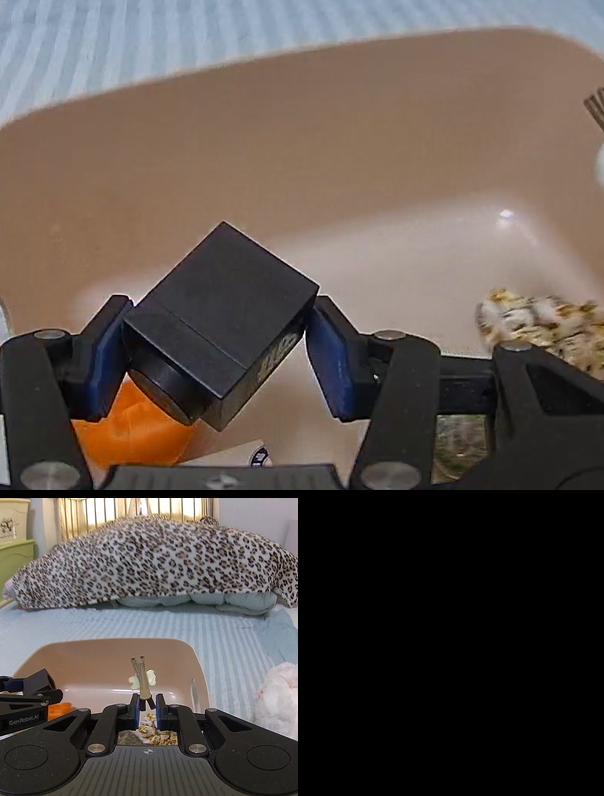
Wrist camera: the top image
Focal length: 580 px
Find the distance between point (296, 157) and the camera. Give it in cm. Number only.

26.8

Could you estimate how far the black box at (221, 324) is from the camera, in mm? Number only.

127

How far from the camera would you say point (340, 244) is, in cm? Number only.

30.8

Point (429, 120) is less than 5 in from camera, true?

no

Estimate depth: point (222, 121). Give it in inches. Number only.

9.6

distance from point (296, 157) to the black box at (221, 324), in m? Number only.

0.154

